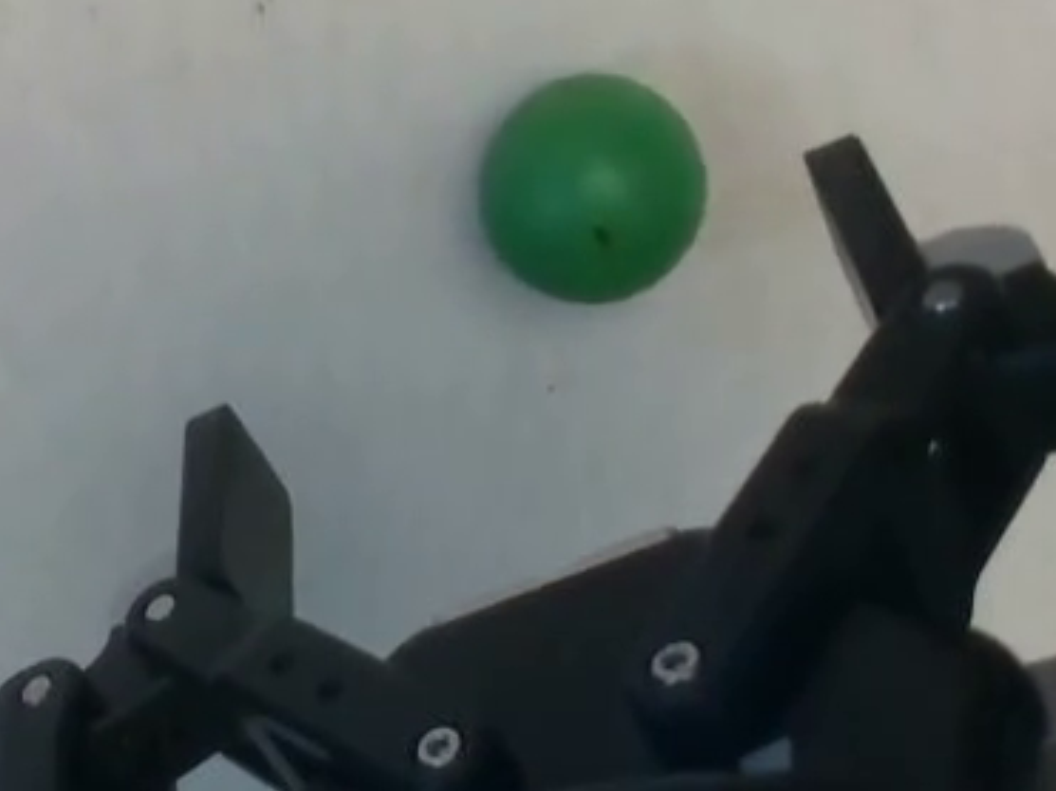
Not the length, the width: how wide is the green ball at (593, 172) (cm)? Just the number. 4.3
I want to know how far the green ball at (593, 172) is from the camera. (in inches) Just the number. 12.7
